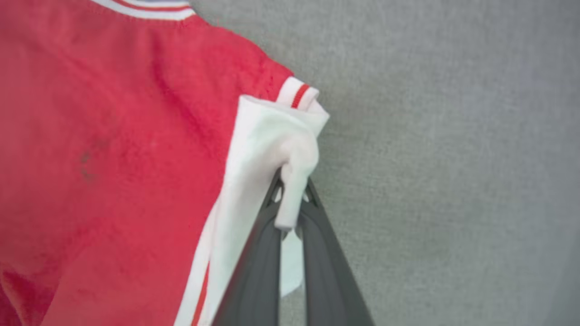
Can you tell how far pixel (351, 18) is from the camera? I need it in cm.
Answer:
Close to 13.7 cm.
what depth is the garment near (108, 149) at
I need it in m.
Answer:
I'd estimate 0.142 m.
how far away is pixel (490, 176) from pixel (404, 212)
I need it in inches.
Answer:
2.7 in or so.
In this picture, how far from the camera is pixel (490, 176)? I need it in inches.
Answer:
5.9 in from the camera.
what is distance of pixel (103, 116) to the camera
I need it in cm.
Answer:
That's 14.1 cm.
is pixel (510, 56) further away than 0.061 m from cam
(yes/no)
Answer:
Yes
